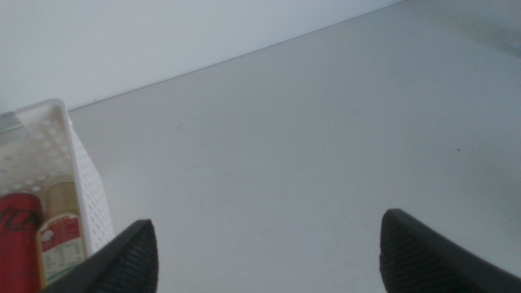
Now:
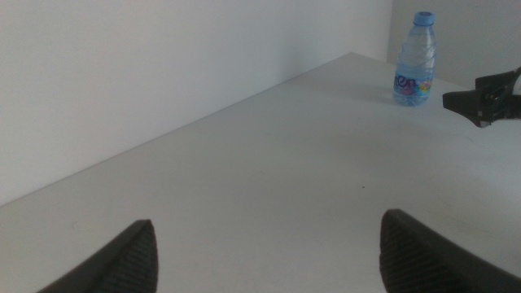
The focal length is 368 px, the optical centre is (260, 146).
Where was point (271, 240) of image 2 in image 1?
[358, 184]
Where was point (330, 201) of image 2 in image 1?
[426, 158]
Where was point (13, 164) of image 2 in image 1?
[132, 60]
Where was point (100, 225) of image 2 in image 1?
[204, 133]
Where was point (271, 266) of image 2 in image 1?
[355, 209]
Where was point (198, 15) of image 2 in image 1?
out of view
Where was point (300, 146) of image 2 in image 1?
[406, 88]
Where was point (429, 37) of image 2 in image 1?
out of view
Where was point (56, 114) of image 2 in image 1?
[173, 18]
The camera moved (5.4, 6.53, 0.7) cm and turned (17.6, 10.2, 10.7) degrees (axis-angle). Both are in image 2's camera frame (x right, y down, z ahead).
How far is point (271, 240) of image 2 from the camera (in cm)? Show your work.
Same point in image 1: (358, 184)
Lens distortion: small
Corrected for the turn = (358, 184) rotated by (-17.6, -10.2, -10.7) degrees = (311, 288)
Shift in y = 288 − 240 = 48 px
Pixels from centre = 288 − 146 = 142 px
Depth = (focal length × move down − pixels from centre × move ahead) / shift = (368 × 6.53 − 142 × 0.7) / 48 = (2403.04 − 99.4) / 48 = 2303.64 / 48 = 48.0 cm
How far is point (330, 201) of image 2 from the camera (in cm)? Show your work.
Same point in image 1: (426, 158)
Lens distortion: small
Corrected for the turn = (426, 158) rotated by (-17.6, -10.2, -10.7) degrees = (368, 246)
Shift in y = 246 − 201 = 45 px
Pixels from centre = 246 − 146 = 100 px
Depth = (focal length × move down − pixels from centre × move ahead) / shift = (368 × 6.53 − 100 × 0.7) / 45 = (2403.04 − 70) / 45 = 2333.04 / 45 = 51.8 cm
